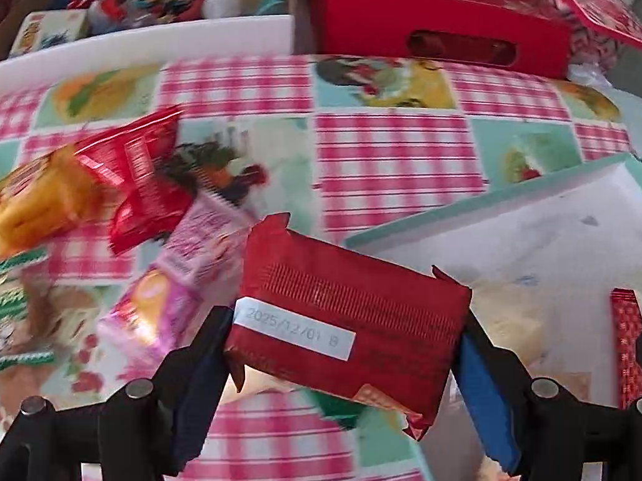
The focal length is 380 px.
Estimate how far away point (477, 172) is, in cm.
28.6
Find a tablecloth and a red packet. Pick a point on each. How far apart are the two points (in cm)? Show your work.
Tablecloth: pixel (395, 159), depth: about 28.1 cm
Red packet: pixel (348, 323), depth: about 10.0 cm
Offset across the image: about 8.0 cm
Depth offset = 28.1 - 10.0 = 18.1 cm
Distance = sqrt(offset across the image^2 + depth offset^2) = sqrt(8.0^2 + 18.1^2) = 19.8 cm
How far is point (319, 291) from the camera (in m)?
0.102
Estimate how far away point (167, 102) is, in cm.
27.7
